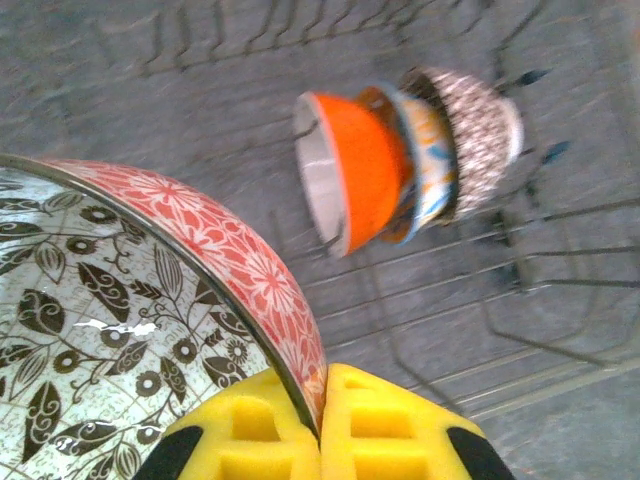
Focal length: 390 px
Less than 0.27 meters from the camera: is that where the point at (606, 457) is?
No
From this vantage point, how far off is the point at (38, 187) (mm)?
90 millimeters, roughly.
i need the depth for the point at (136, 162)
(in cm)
Maybe 35.6 centimeters.
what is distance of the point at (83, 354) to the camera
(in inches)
Around 5.2 inches.
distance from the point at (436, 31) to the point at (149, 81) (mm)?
Approximately 289 millimeters.
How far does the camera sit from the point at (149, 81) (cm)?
36.5 centimeters or so.
